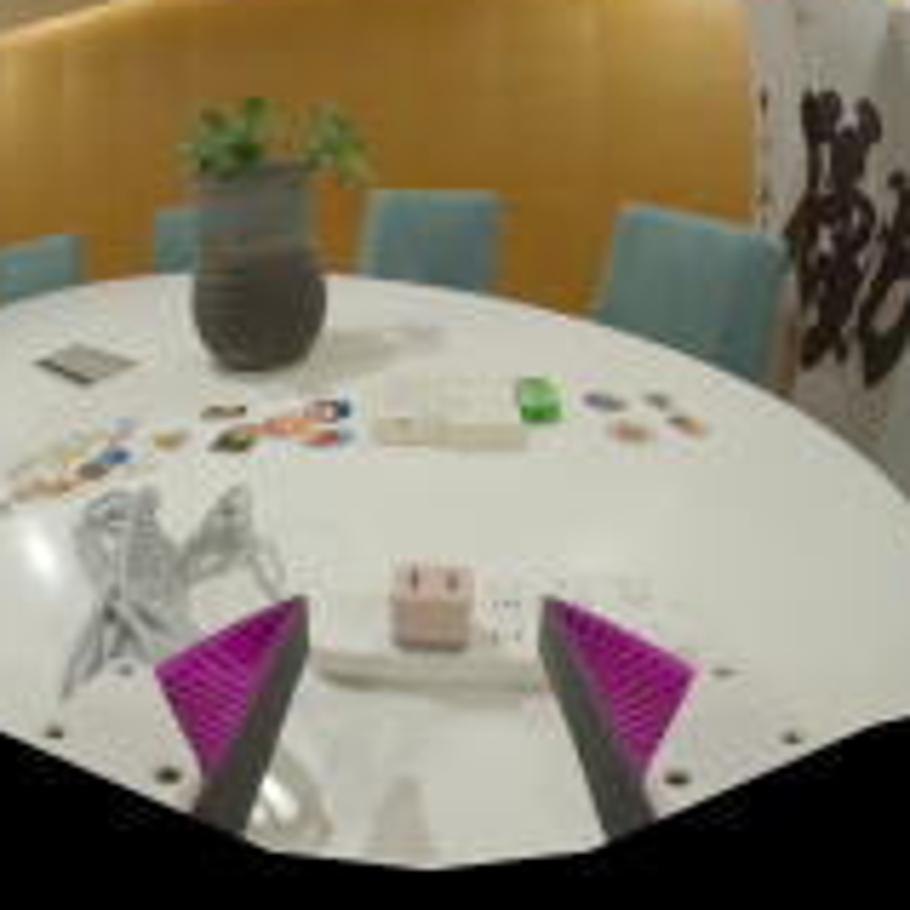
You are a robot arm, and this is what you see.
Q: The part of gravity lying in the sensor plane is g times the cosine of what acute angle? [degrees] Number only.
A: 31
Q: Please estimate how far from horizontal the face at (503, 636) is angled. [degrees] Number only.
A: 1
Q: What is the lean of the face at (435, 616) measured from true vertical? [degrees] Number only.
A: 5
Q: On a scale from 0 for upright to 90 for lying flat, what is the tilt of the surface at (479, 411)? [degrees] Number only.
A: 88
